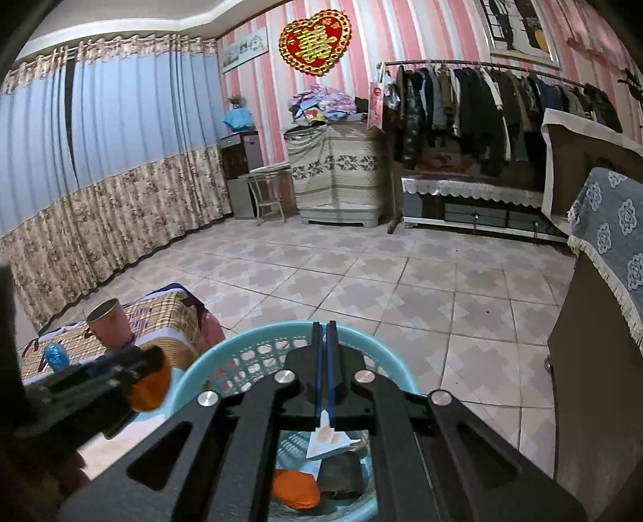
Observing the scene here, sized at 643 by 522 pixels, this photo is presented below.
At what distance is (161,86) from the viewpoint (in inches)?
69.51

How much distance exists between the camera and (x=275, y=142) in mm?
2543

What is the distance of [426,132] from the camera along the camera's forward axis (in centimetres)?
140.2

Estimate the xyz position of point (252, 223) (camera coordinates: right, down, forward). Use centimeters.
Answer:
(-75.3, -42.6, 256.9)

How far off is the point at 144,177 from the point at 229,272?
158.5 centimetres

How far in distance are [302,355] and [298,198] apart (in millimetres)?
2205

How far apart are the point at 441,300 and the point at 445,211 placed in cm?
93.6

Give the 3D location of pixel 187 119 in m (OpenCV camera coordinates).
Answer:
(-1.561, -1.664, 2.189)

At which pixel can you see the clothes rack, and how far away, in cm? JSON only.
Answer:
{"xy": [482, 92], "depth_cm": 106.4}

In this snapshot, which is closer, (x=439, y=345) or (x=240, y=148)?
(x=439, y=345)

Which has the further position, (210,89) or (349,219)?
(210,89)

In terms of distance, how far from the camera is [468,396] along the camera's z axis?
601mm

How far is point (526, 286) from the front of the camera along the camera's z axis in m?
1.00

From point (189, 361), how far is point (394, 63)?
7.123 ft

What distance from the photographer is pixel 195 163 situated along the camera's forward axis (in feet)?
8.03

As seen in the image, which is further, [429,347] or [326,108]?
[326,108]

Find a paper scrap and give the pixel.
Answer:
[328,440]

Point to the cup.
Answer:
[109, 323]

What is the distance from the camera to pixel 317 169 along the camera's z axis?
1957 millimetres

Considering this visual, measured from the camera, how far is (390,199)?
6.741ft

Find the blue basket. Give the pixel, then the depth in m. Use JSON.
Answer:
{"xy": [193, 381], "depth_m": 0.226}
